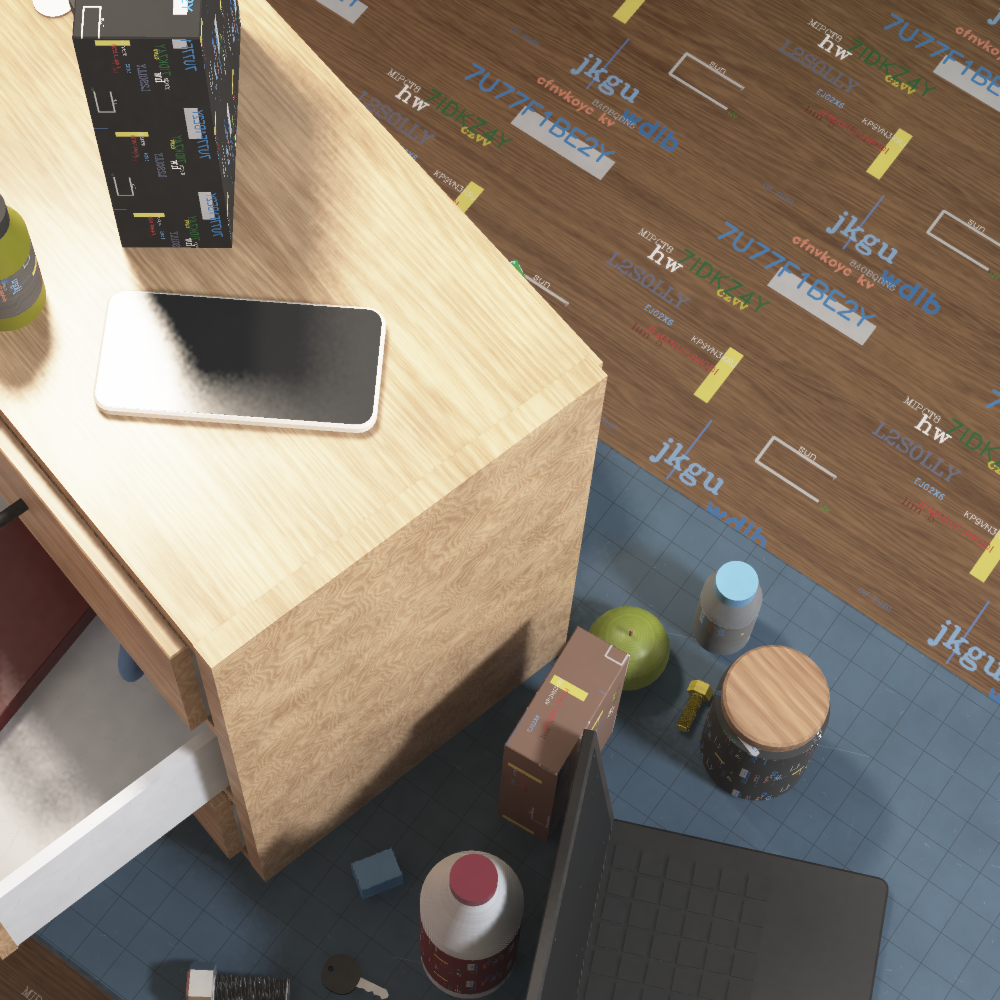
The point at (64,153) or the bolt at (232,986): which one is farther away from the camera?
bolt at (232,986)
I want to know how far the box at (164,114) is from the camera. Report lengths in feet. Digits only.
4
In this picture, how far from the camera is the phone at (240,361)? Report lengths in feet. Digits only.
4
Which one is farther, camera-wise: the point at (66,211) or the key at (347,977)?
key at (347,977)
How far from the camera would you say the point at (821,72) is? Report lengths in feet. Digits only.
10
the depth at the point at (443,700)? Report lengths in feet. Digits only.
5
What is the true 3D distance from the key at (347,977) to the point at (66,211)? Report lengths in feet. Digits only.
2
